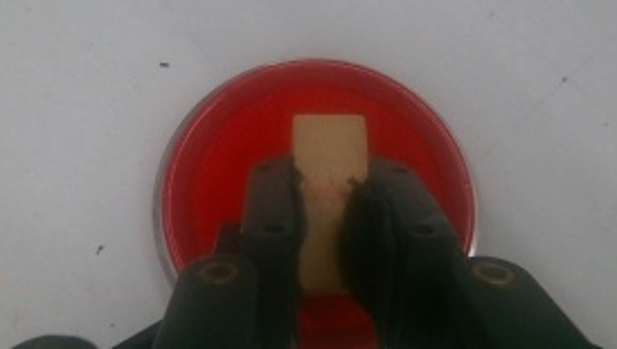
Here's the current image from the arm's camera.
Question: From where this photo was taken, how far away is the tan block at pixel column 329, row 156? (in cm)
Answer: Somewhere near 9.7 centimeters.

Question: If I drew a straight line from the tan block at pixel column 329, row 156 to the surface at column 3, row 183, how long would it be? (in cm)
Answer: My estimate is 9.4 centimeters.

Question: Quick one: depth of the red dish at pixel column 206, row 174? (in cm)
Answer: Close to 12.1 centimeters.

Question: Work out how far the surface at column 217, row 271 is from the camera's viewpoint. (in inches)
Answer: 2.8 inches from the camera.

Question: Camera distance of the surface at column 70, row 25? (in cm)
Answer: 14.6 centimeters.

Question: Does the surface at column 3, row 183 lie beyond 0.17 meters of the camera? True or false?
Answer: False

